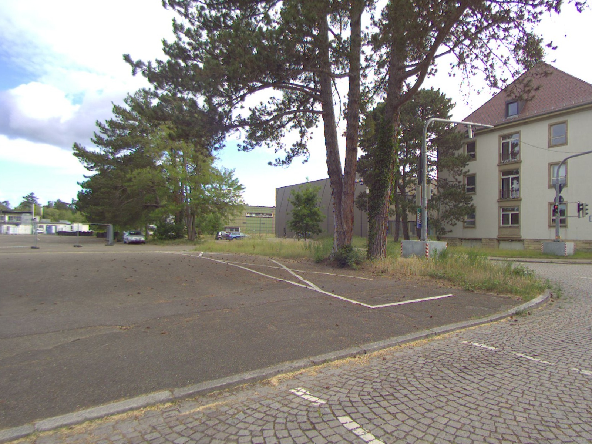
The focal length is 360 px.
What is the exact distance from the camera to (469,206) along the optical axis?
114 ft

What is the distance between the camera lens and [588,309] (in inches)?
276

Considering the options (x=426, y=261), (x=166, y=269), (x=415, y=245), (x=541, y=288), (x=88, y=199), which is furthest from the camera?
(x=88, y=199)

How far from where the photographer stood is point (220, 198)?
1601 inches

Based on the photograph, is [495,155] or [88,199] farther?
[88,199]

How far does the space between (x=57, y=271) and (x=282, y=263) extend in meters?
6.64

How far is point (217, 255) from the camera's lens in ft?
49.7

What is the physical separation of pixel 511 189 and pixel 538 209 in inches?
231

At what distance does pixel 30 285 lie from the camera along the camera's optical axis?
26.2 feet

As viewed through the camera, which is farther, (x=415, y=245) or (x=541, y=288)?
(x=415, y=245)

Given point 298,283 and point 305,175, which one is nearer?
point 298,283

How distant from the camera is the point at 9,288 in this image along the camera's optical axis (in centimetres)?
757

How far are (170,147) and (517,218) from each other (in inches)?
1571

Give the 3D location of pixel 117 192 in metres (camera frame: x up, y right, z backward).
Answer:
(3.71, -23.68, -48.92)

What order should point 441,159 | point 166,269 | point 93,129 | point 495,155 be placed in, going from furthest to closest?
point 93,129, point 495,155, point 441,159, point 166,269

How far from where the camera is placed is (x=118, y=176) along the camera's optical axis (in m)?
40.9

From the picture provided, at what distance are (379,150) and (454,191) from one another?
77.9ft

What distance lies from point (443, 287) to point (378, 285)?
1.54m

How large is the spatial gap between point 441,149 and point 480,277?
31553mm

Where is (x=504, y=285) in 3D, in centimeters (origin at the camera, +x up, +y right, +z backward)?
(-145, 493, -853)

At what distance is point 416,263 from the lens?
1166cm

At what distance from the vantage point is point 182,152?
46.3 m

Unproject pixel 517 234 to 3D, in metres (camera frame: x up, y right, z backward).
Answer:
(-1.12, 21.40, -34.87)
